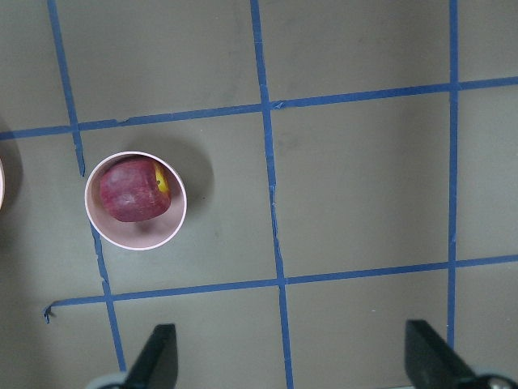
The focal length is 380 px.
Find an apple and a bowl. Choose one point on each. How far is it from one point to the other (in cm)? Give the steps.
Apple: pixel (135, 194), depth ≈ 43.3 cm
Bowl: pixel (150, 234), depth ≈ 47.9 cm
Offset in the image plane ≈ 5.1 cm
Depth offset = 47.9 - 43.3 = 4.6 cm
Distance = √(offset in the image plane² + depth offset²) = √(5.1² + 4.6²) = 6.9 cm
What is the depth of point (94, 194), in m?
0.451
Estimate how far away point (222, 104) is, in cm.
47.2
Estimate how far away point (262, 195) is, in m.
0.495
